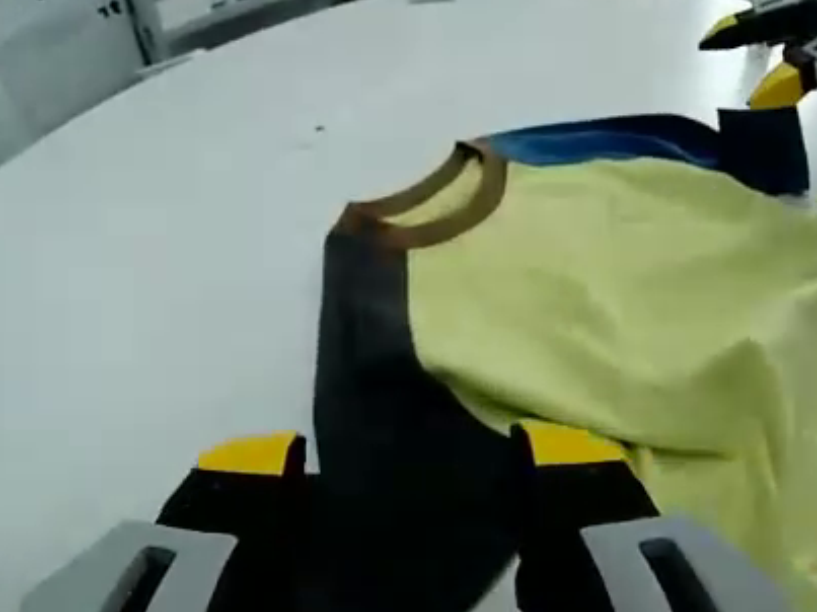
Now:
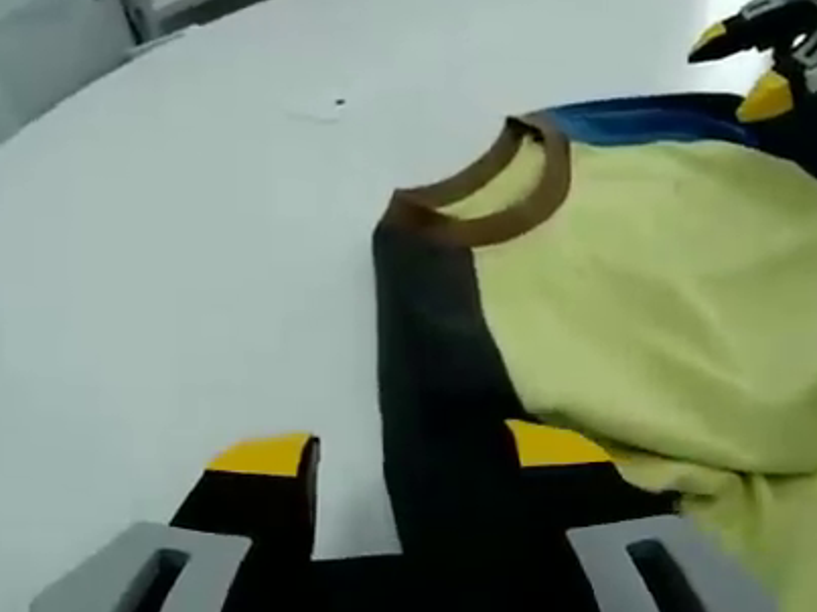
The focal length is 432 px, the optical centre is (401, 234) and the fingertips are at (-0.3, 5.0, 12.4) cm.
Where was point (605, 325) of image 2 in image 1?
[510, 312]
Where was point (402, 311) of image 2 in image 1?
[341, 305]
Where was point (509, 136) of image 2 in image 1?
[457, 158]
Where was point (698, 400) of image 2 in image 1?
[588, 378]
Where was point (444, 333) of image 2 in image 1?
[374, 322]
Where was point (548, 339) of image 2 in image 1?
[460, 325]
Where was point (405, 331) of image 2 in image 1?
[342, 323]
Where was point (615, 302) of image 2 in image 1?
[523, 294]
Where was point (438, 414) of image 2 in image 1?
[367, 396]
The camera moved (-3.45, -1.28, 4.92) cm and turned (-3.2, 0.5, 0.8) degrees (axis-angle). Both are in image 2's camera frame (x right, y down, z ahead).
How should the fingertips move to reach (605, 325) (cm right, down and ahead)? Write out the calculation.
Match in image 1: (510, 312)
Lens distortion: too large to triangulate
Depth ≈ 17.1 cm
Right of the camera ≈ 8.9 cm
Down from the camera ≈ 4.0 cm
From the fingertips = (right, down, depth) - fingertips = (8.9, 4.0, 17.1) - (-0.3, 5.0, 12.4) = (9.2, -1.0, 4.7) cm
If I closed now, would that point be between the fingertips? no
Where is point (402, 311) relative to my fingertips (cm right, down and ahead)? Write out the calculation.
Match in image 1: (341, 305)
Lens distortion: small
Corrected for the turn = (341, 305) rotated by (3.2, -0.5, -0.8) degrees = (338, 281)
Parallax in x = 338 - 402 = -64 px
Pixels from centre = 338 - 401 = -63 px
Depth = (focal length * move right - pixels from centre * move ahead) / parallax = (432 * (-3.45) - (-63) * 4.92) / (-64) = (-1490.4 - (-309.96)) / (-64) = -1180.44 / (-64) = 18.4 cm
Right of the camera = (x - centre x) * depth / focal length = (402 - 401) * 18.4 / 432 = 0.0 cm
Down from the camera = (y - centre y) * depth / focal length = (311 - 234) * 18.4 / 432 = 3.3 cm
From the fingertips = (right, down, depth) - fingertips = (0.0, 3.3, 18.4) - (-0.3, 5.0, 12.4) = (0.3, -1.7, 6.0) cm
If I closed now, would that point be between the fingertips? no
